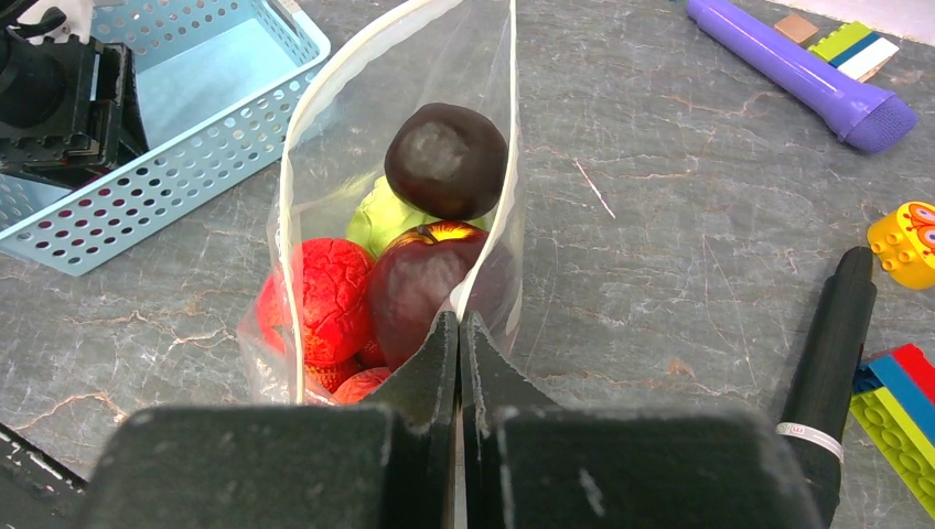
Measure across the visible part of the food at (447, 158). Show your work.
True span ≈ 5.5 cm
Edges: (429, 214), (465, 108)
Span in the image = √((465 − 429)² + (214 − 108)²) = 112 px
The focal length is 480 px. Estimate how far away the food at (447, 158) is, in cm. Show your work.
Depth = focal length × true span ÷ span in the image = 480 × 5.5 ÷ 112 = 23.6 cm
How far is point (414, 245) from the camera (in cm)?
22.2
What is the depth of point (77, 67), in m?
0.33
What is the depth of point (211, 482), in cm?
3.1
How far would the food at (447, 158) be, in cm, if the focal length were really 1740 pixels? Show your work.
Depth = focal length × true span ÷ span in the image = 1740 × 5.5 ÷ 112 = 85.4 cm
